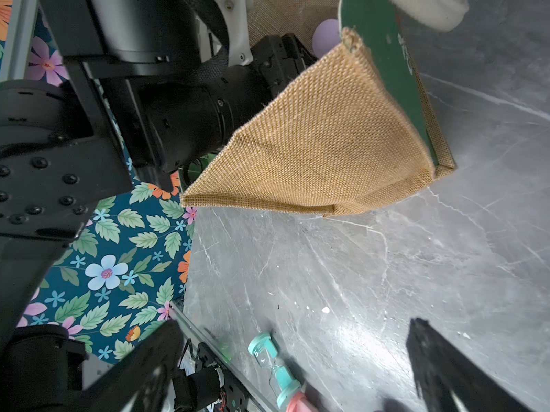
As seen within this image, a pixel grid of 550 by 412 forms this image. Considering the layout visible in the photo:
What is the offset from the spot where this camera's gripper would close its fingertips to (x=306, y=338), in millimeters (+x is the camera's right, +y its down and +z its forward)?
(47, 155, 285)

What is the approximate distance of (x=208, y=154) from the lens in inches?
6.70

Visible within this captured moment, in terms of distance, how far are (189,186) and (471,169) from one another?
0.961 feet

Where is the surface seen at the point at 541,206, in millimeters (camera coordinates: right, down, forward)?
(252, 0, 204)

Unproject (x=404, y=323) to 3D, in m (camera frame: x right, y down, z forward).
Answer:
(0.160, 0.136, 0.279)

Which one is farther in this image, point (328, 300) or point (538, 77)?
point (328, 300)

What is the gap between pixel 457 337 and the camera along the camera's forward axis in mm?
241

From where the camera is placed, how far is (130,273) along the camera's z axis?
681mm

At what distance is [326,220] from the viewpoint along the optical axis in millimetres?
375

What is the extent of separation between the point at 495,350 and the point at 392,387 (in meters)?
0.123

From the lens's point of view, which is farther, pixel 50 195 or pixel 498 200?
pixel 498 200

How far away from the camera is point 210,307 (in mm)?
598

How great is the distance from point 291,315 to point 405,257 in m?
0.218

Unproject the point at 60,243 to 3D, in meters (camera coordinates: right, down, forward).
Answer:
(-0.110, 0.018, 0.125)

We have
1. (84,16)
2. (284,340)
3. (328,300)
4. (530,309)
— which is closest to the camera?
(84,16)

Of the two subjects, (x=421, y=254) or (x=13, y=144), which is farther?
(x=421, y=254)

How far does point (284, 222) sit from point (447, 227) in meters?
0.258

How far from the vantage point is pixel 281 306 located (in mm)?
427

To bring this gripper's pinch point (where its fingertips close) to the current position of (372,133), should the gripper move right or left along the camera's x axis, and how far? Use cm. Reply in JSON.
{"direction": "right", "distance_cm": 6.7}

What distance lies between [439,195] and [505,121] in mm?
93

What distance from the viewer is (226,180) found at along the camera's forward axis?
200mm

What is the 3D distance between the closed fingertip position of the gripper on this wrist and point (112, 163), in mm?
118

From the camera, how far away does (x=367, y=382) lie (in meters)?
0.305

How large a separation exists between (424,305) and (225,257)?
0.426 m

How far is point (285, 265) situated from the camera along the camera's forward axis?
428 millimetres

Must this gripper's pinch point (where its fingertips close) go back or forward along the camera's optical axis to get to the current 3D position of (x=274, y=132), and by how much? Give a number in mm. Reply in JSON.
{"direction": "forward", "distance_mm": 59}

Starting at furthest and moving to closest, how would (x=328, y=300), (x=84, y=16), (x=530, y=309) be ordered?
1. (x=328, y=300)
2. (x=530, y=309)
3. (x=84, y=16)
